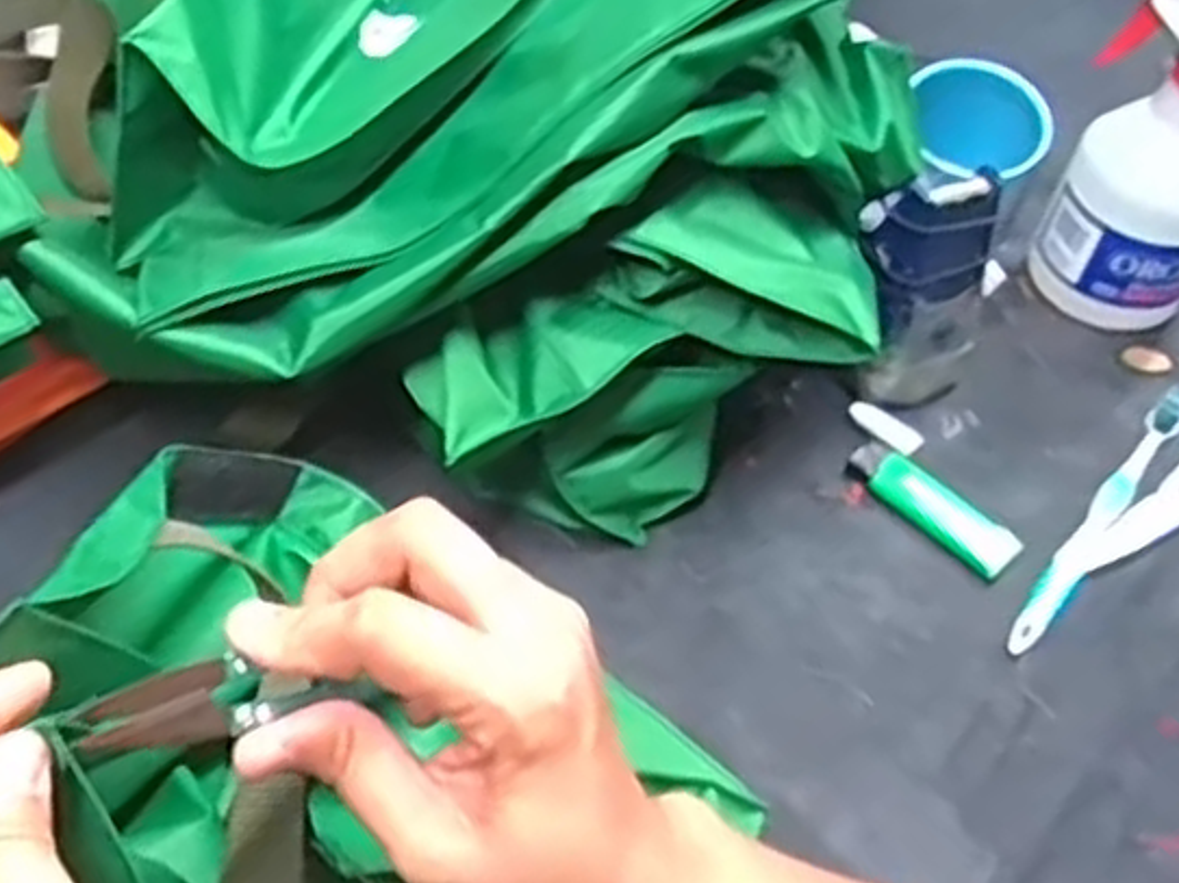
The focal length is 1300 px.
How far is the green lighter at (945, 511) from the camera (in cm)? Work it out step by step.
Edges: (856, 449), (1009, 564)
Real span: about 8.6 cm
Apparent span = sqrt((1009 - 856)^2 + (564 - 449)^2) = 191 px
Depth = focal length * real span / apparent span = 1300 * 8.6 / 191 = 58.5 cm
